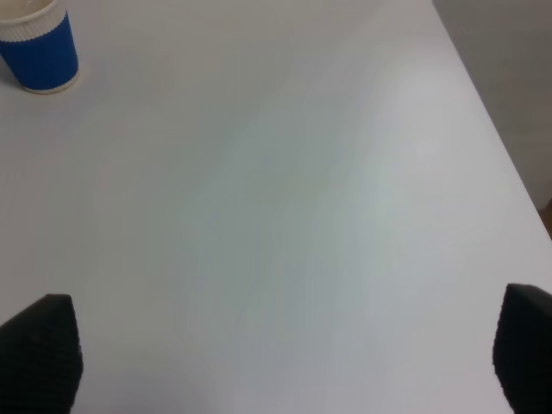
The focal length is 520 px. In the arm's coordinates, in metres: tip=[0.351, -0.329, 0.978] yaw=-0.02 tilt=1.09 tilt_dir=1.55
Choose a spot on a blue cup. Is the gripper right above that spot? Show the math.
Blue cup: at (37, 52)
Going straight down, the gripper lands: below the image
Offset right in the image ≈ -0.211 m
Offset up in the image ≈ 0.355 m
Image right, in the arm's axes = (cos(yaw), sin(yaw)) = (cos(-0.02), sin(-0.02)) = (1.000, -0.020)
Image up, in the arm's axes = (-sin(yaw), cos(yaw)) = (0.020, 1.000)
Move = offset right * image right + offset up * image up = -0.211 * (1.000, -0.020) + 0.355 * (0.020, 1.000) = (-0.204, 0.359) m
New position = tip + move = (0.351, -0.329) + (-0.204, 0.359) = (0.147, 0.030) m
Distance to move = sqrt((-0.204)^2 + 0.359^2) = 0.413 m
Lined up (within 0.02 m)? 0.413 >= 0.02, so no
